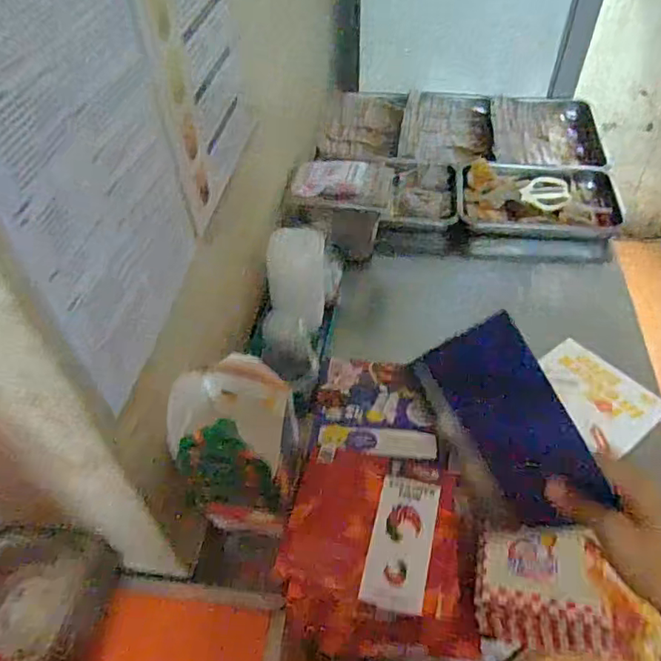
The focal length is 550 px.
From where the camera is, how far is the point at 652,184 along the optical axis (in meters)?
2.04

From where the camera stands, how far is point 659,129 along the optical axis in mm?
1968

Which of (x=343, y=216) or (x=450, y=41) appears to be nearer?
(x=343, y=216)

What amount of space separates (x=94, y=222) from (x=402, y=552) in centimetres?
45.0

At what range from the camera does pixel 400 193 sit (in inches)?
43.13

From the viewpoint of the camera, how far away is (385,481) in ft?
2.11

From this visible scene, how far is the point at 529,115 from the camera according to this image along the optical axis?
131.9cm

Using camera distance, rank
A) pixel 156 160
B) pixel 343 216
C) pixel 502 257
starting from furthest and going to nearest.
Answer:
pixel 502 257 → pixel 343 216 → pixel 156 160

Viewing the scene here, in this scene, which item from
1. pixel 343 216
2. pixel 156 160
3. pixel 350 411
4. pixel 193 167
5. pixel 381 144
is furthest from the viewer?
pixel 381 144

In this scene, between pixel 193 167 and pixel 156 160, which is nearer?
pixel 156 160

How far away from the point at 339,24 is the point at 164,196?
0.96 m

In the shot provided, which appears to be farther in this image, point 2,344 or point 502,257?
point 502,257

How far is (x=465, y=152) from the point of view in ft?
3.95

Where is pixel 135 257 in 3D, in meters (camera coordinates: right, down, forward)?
(-0.158, -0.059, 0.447)

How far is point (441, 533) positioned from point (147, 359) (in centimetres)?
36.4

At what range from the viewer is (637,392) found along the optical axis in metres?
0.80

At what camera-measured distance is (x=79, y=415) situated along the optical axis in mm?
406

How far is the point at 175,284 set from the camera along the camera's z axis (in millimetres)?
528

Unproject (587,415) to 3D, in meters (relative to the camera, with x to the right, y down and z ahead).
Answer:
(0.359, 0.119, 0.771)

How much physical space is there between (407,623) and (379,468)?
6.46 inches

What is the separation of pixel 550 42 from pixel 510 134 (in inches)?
9.74

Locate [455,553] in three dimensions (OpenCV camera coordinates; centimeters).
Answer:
(13.4, 24.0, 59.3)

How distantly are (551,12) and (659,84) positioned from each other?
790mm
